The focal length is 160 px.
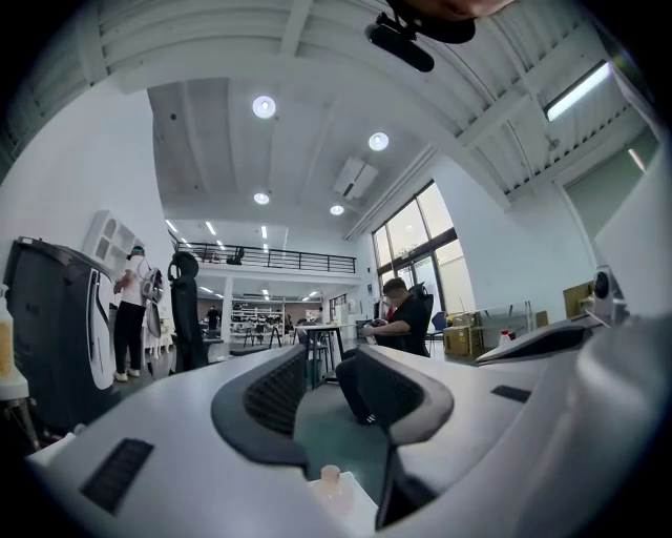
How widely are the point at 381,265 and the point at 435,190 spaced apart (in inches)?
141.16

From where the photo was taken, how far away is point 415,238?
16.482ft

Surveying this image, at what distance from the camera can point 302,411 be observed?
1.117 metres

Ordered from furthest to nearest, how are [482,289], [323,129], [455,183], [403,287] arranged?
[323,129], [455,183], [482,289], [403,287]

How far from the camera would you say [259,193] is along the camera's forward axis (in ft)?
16.540

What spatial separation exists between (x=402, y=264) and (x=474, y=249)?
2.854 meters

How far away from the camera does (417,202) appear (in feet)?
16.186

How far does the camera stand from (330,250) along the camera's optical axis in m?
7.518

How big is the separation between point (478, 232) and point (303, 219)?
6386mm

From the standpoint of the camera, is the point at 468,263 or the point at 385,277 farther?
the point at 385,277

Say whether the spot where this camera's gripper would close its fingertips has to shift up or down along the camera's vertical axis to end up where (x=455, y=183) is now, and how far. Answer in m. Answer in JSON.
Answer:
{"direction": "up", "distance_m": 2.175}

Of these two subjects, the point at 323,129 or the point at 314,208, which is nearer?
the point at 323,129

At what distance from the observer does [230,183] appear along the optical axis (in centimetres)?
521.0

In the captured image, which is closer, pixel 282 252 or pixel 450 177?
pixel 450 177

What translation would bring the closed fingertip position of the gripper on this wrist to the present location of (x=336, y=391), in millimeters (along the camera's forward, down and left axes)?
(1427, 1348, -10)

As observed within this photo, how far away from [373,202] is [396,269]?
9.308 ft

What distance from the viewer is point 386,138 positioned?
346.1cm

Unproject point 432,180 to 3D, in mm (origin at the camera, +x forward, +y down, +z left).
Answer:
(4332, -2888, -3180)

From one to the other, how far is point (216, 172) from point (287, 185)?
110.15 inches

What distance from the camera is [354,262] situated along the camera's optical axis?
7.736 metres

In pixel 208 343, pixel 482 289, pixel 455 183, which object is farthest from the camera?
pixel 455 183

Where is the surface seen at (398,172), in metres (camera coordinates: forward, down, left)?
(4.704, -3.242, -2.155)

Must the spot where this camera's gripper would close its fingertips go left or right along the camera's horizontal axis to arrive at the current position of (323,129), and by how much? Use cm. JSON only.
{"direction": "left", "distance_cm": 32.8}

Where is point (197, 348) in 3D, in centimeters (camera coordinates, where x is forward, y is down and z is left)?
(61.0, 41.1, 70.1)

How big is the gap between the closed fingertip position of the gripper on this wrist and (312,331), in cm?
205.4

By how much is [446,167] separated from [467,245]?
7.378 feet

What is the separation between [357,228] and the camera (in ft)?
22.922
